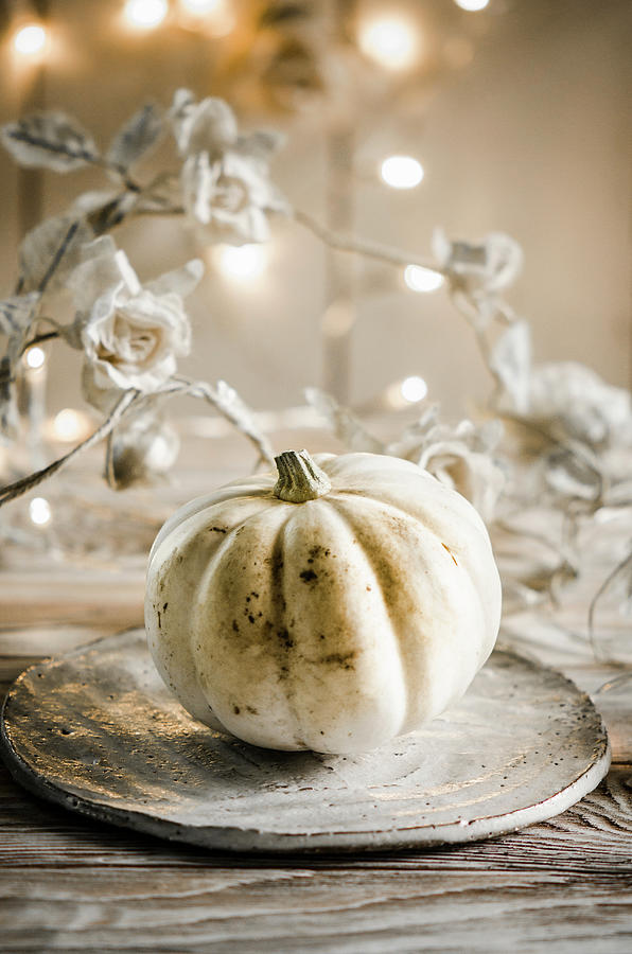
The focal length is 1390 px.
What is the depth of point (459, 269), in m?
0.665
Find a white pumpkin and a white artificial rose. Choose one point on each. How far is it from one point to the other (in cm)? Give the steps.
White pumpkin: pixel (323, 601), depth ~ 43.8 cm
White artificial rose: pixel (126, 322), depth ~ 52.6 cm
Offset in the image plane ~ 12.3 cm
Depth offset = 52.6 - 43.8 = 8.8 cm
Total distance = sqrt(offset in the image plane**2 + depth offset**2) = sqrt(12.3**2 + 8.8**2) = 15.1 cm
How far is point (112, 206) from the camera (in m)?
0.631
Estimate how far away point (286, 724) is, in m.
0.445
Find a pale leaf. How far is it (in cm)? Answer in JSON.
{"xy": [513, 364], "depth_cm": 67.7}
